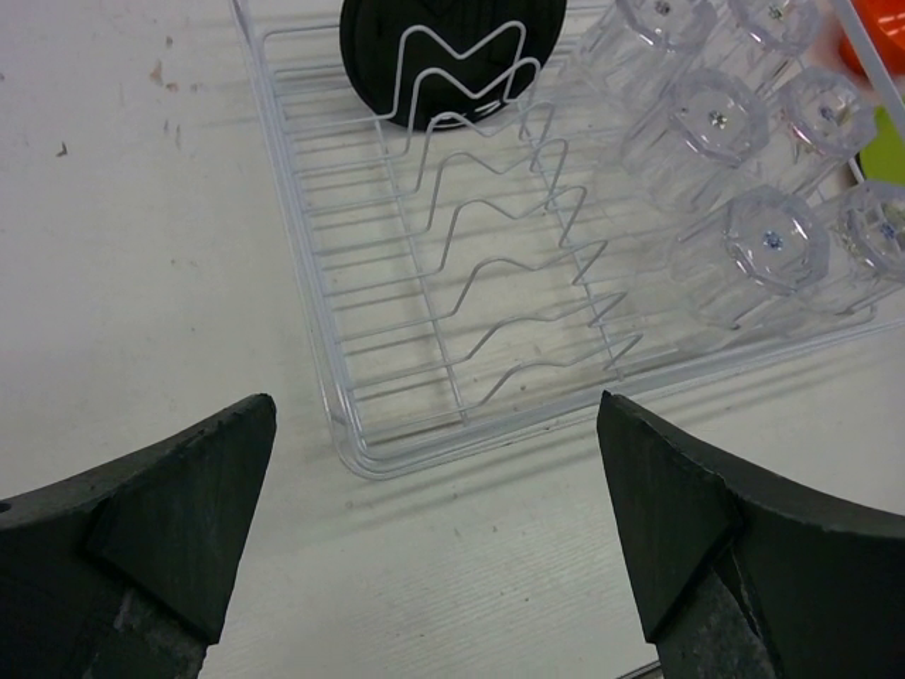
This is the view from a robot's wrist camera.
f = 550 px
Along where the gripper points, the separation between its tips and the rack at [485, 286] is 208 mm.
To bring the tool in line with the black-backed plate at [372, 24], nudge it left.
To be level with the black-backed plate at [372, 24], the gripper must still advance 274 mm.
To grasp the rack at [485, 286], the jaws have to slide right.
